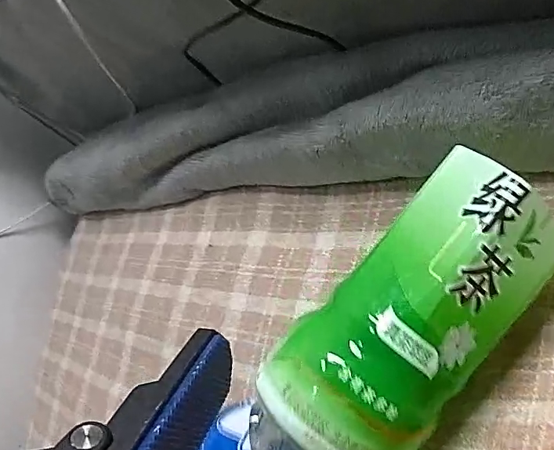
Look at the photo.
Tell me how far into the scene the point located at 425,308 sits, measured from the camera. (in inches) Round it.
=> 6 inches
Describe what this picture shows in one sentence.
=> A bottle with a green label lies on a checked cloth surface in front of a rolled or folded grey blanket, with part of a black and blue gripper at the bottom edge.
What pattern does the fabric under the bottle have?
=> It has a checked pattern in brownish-pink and cream.
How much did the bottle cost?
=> I can't tell its price from the photo.
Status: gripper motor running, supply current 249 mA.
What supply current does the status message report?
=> 249 mA
